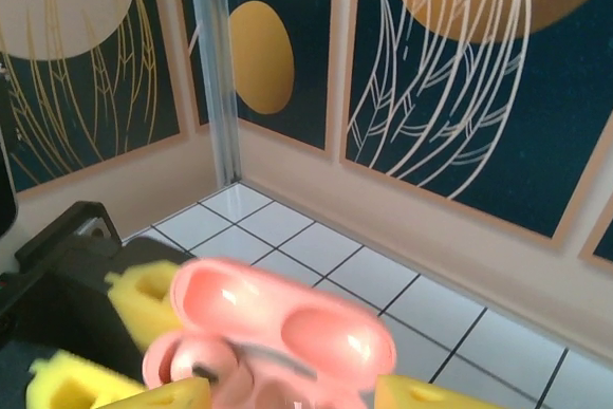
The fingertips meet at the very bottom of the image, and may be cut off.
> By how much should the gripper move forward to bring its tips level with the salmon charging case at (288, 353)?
1.6 cm.
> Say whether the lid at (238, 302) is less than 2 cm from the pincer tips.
No.
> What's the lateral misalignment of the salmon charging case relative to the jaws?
0.1 cm to the left.
